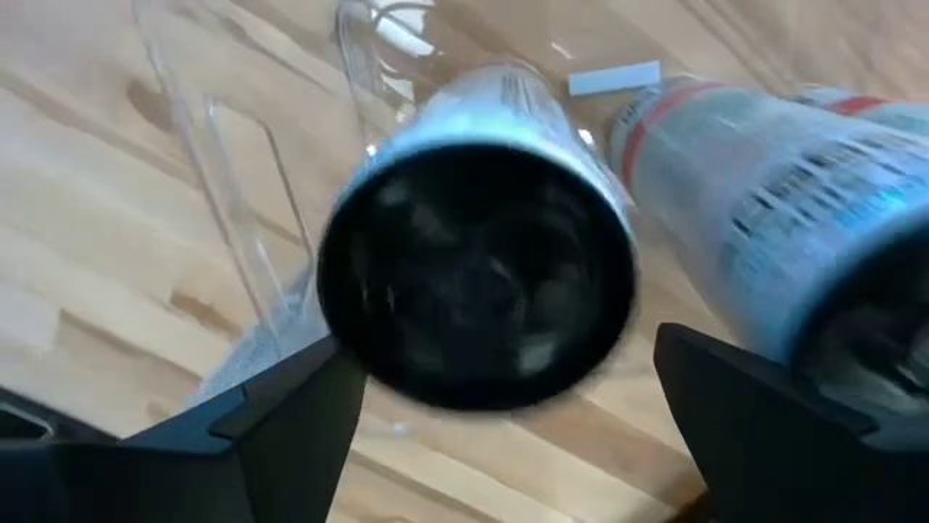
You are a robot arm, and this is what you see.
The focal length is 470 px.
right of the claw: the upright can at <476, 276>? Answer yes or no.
No
